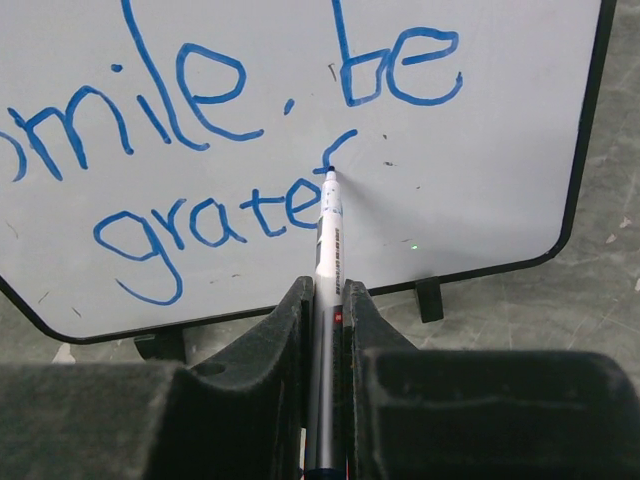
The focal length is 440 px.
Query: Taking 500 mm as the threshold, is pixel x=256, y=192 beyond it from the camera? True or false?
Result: false
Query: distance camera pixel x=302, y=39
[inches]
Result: 6.3 in
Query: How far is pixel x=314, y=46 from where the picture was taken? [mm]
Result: 162 mm
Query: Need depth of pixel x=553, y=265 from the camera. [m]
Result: 0.260 m
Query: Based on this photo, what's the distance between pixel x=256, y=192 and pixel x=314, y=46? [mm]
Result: 70 mm
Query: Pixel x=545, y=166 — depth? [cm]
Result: 19.5 cm
